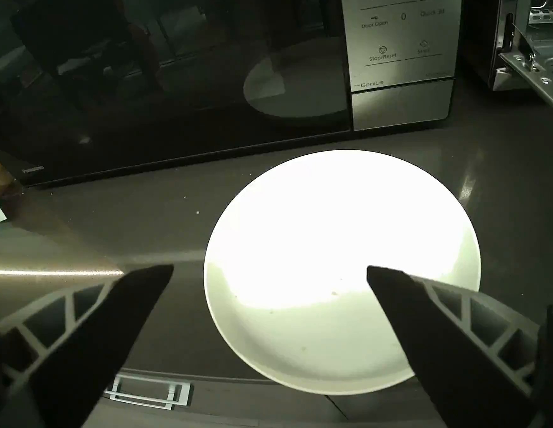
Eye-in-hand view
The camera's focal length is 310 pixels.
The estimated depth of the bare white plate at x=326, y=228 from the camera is 23.9cm.
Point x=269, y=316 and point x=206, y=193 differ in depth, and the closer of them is point x=269, y=316.
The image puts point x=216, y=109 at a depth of 26.9cm.
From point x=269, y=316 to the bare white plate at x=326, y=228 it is 7.9cm.
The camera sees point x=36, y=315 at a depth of 7.4cm.
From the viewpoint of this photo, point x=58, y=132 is 29.6cm away.
